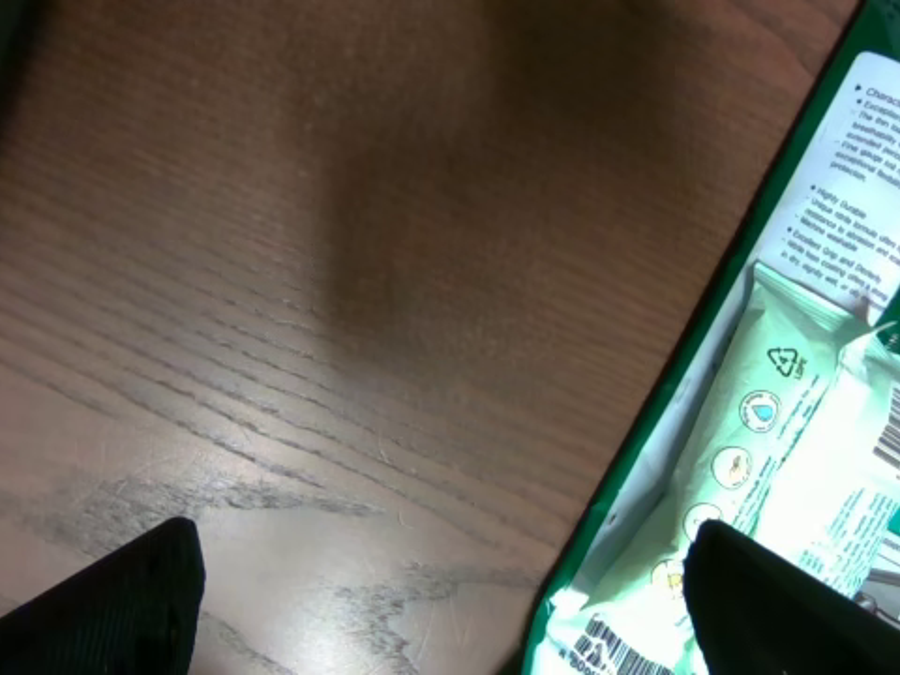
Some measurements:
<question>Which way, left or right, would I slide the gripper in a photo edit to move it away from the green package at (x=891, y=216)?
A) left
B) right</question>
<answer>A</answer>
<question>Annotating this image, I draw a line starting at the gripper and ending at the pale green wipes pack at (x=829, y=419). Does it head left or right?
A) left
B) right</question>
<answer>B</answer>
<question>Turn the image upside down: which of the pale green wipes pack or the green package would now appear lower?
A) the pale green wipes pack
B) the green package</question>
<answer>B</answer>
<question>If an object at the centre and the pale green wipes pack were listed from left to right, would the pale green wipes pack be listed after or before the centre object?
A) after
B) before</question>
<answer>A</answer>
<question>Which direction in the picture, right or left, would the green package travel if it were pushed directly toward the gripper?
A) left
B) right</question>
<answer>A</answer>
